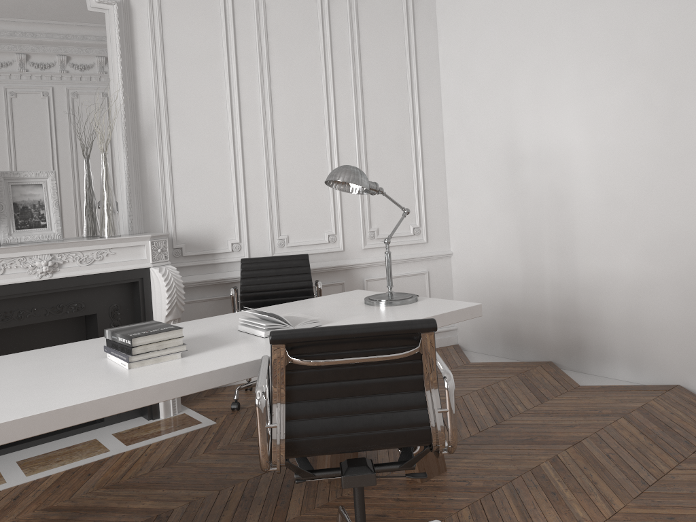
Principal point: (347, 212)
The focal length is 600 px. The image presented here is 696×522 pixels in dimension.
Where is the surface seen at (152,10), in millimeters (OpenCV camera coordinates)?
(-1351, -1395, 4155)

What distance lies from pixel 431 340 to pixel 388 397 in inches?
8.8

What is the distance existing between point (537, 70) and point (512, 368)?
7.10 ft

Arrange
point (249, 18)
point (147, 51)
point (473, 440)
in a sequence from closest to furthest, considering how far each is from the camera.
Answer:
point (473, 440) < point (147, 51) < point (249, 18)

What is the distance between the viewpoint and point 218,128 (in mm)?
4333

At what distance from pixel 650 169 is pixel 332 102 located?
2.30 metres

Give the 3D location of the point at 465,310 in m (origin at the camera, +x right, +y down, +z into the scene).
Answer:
(0.54, 0.45, 2.76)

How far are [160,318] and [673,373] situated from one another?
3214 mm

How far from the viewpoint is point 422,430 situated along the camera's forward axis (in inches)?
70.2

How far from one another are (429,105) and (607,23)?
1538 mm

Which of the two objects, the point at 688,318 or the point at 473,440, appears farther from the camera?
the point at 688,318

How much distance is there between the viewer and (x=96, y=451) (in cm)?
325

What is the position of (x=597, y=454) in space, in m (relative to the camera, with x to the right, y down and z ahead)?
(1.18, 1.15, 2.85)

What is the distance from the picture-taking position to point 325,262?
4.65m

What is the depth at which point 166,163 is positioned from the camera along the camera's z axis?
165 inches

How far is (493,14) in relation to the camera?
4.64 metres

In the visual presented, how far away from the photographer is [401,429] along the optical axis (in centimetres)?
178

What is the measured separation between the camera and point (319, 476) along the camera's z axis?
1924 millimetres

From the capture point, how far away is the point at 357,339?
5.67 ft

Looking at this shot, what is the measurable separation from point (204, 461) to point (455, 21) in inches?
148

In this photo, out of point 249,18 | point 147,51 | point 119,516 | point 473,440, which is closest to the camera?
point 119,516

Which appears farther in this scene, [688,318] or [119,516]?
[688,318]

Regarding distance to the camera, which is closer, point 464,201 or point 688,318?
point 688,318
